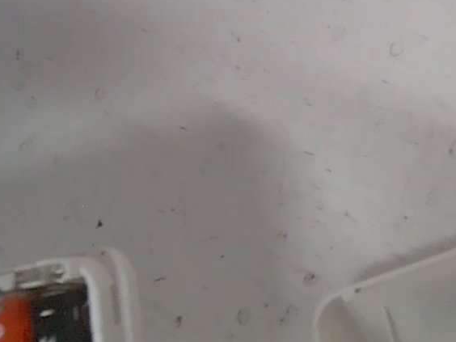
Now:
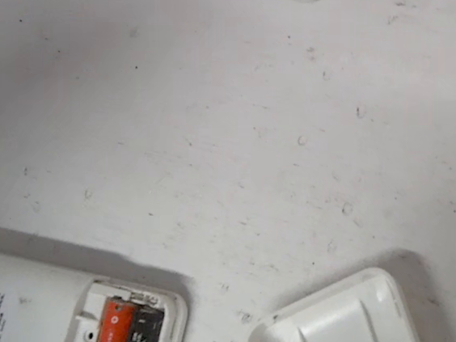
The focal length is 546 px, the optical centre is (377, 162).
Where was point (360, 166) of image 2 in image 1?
out of view
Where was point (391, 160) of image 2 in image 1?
out of view
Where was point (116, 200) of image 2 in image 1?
[137, 104]
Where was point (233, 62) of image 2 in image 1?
out of view
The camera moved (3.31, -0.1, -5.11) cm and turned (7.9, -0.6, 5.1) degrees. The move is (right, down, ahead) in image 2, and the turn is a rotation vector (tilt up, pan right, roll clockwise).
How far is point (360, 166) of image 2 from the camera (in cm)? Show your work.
Match in image 1: out of view, so can't triangulate
Estimated depth ≈ 19.5 cm
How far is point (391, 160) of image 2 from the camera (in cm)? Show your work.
Match in image 1: out of view, so can't triangulate
Estimated depth ≈ 19.1 cm
